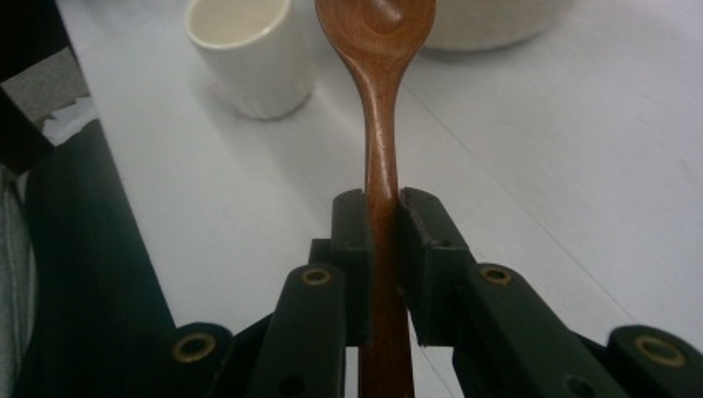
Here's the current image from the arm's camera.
Give me the depth of the surface at (567, 218). Answer: 0.200 m
Depth reading at the spoon at (382, 125)? Answer: 0.105 m
Which is further into the scene, the surface at (223, 252) or the surface at (204, 125)? Answer: the surface at (204, 125)
How far does the surface at (68, 25) lie from the point of view of this shot? Answer: 0.327 m
What's the z-distance of the surface at (80, 294) from the camera? Answer: 0.300 m
